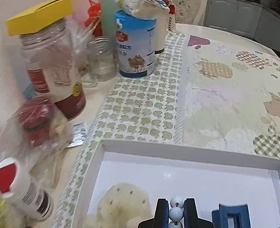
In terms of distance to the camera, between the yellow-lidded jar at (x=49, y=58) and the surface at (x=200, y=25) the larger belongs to the surface at (x=200, y=25).
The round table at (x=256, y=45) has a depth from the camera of 74.5 centimeters.
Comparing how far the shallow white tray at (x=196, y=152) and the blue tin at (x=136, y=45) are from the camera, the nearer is the shallow white tray.
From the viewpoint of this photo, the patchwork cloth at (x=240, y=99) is 44.4 centimeters away.
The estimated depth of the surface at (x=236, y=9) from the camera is 263.0 centimeters.
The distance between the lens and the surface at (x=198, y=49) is 64.5 centimeters.
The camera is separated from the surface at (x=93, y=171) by 29.9 centimeters.
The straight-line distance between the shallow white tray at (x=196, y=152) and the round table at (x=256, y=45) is 72.6 centimeters.
